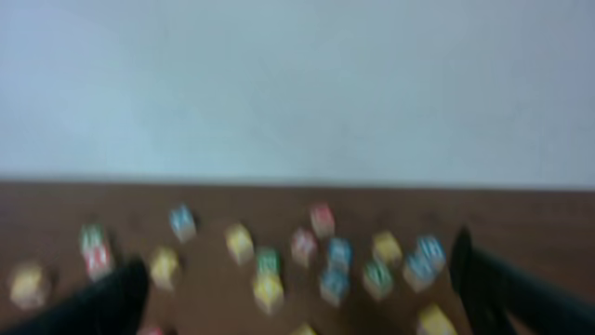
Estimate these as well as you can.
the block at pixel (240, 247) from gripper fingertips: 38 centimetres
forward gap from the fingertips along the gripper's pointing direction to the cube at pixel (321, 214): 35 centimetres
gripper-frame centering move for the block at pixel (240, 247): 8 centimetres to the left and 23 centimetres down
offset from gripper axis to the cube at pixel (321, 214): 4 centimetres to the right and 21 centimetres down
